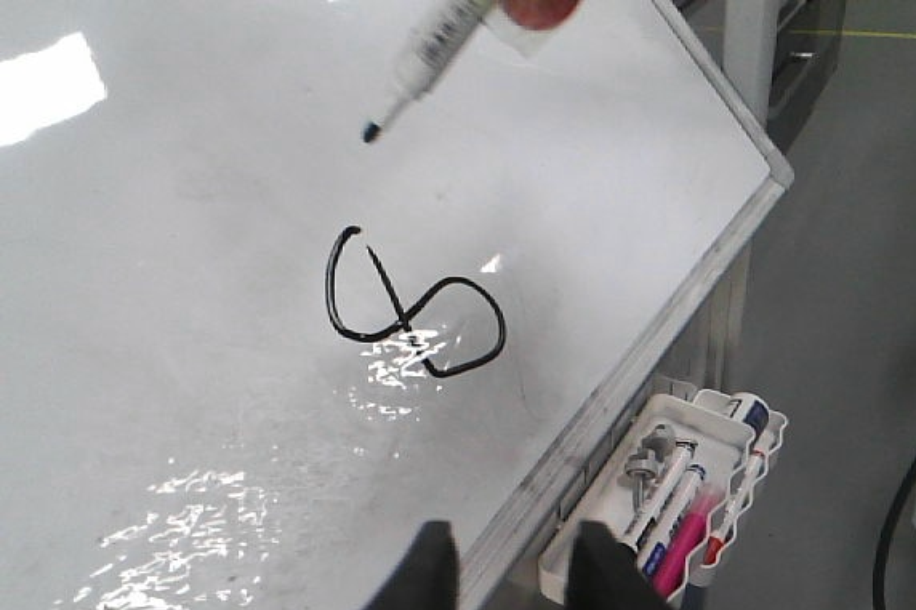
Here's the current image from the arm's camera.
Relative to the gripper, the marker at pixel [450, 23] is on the left.
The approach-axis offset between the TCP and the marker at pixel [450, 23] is 16.2 cm.
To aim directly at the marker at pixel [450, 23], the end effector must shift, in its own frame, up.
